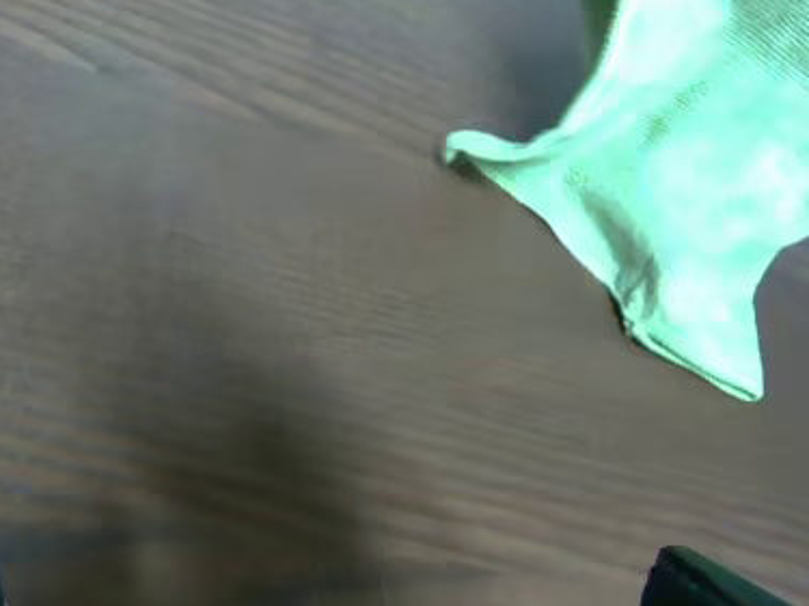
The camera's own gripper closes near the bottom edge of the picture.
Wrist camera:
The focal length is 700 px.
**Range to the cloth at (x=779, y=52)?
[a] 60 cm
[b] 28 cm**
b

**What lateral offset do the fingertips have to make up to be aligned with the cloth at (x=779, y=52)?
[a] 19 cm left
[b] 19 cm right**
b

